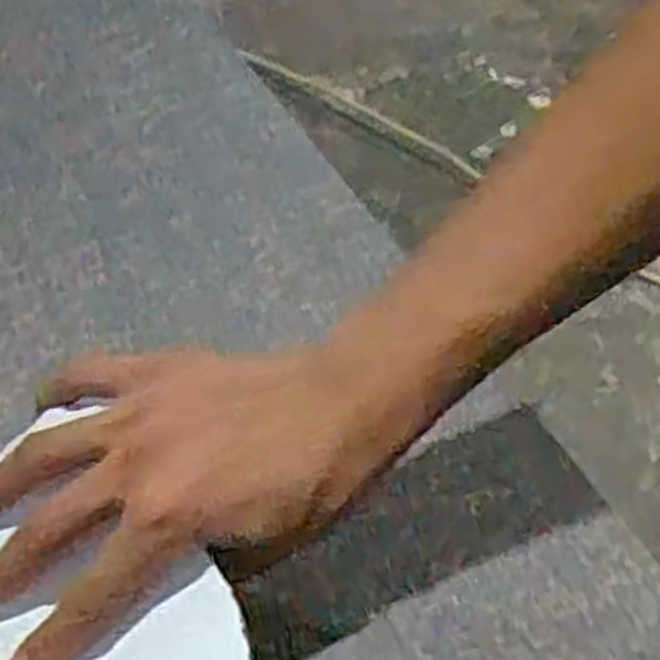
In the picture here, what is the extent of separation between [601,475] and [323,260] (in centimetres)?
69.4

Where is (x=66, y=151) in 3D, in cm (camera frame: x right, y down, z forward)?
(-15.3, -10.4, 59.5)

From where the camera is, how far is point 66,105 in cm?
61.4

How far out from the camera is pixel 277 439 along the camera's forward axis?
0.368m

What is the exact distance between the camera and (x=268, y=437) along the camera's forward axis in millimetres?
368

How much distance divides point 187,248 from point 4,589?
22.2 centimetres

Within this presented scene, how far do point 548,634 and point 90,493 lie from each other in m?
0.199

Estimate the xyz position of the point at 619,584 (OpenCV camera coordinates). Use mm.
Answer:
(120, 107, 457)

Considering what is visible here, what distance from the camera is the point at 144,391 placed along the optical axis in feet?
1.257

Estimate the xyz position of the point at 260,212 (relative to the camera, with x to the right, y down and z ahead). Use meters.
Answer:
(-0.039, -0.065, 0.573)

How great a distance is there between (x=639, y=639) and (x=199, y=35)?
1.467 ft

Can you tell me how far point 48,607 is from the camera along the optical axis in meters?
0.382

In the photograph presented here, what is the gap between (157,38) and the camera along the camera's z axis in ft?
2.181

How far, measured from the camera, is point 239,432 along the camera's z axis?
367 mm

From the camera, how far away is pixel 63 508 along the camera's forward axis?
37.8cm

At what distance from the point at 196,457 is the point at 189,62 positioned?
36.7 cm

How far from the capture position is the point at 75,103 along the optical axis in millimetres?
616
